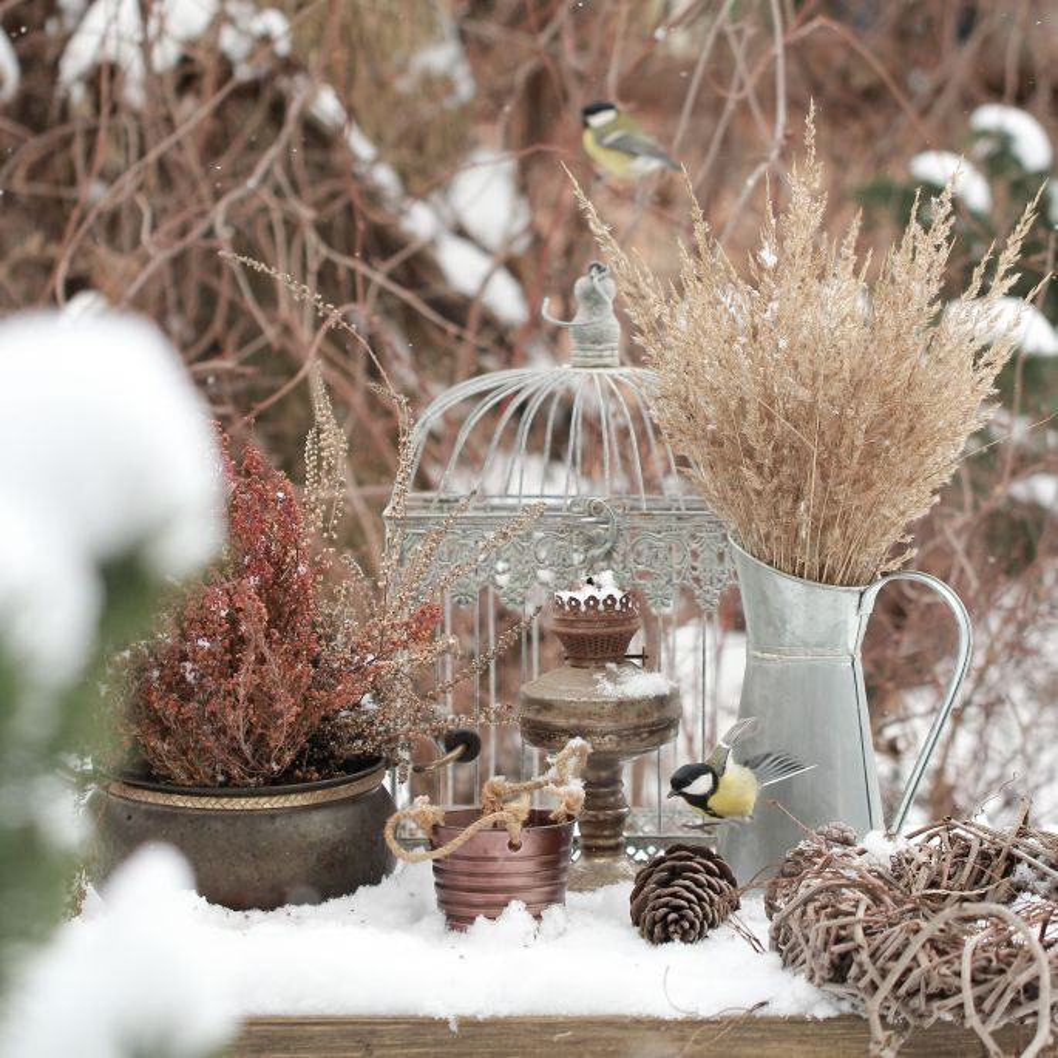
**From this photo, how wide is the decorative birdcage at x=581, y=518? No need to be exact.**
0.3 meters.

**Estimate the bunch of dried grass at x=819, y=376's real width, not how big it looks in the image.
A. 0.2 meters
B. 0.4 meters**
B.

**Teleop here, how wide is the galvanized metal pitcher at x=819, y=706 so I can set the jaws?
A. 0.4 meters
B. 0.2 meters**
B.

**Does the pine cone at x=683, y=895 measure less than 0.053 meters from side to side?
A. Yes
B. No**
B.

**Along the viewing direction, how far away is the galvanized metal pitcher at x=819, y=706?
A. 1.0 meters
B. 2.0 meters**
B.

